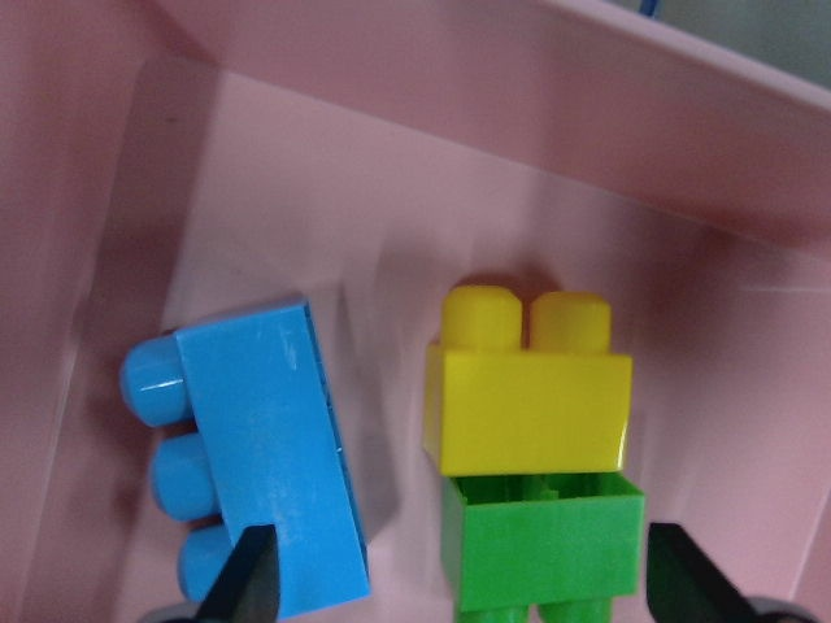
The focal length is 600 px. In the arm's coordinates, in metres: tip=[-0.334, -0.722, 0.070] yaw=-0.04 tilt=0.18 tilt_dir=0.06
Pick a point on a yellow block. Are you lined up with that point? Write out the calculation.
Yellow block: at (540, 408)
Where the gripper would land: (426, 460)
Offset right in the image ≈ 0.035 m
Offset up in the image ≈ 0.021 m
Image right, in the arm's axes = (cos(yaw), sin(yaw)) = (cos(-0.04), sin(-0.04)) = (0.999, -0.040)
Image up, in the arm's axes = (-sin(yaw), cos(yaw)) = (0.040, 0.999)
Move = offset right · image right + offset up · image up = 0.035 · (0.999, -0.040) + 0.021 · (0.040, 0.999) = (0.036, 0.020) m
Target = tip + move = (-0.334, -0.722) + (0.036, 0.020) = (-0.298, -0.702) m
Length of the move = √(0.036² + 0.020²) = 0.041 m
Lined up (within 0.02 m)? 0.041 ≥ 0.02, so no
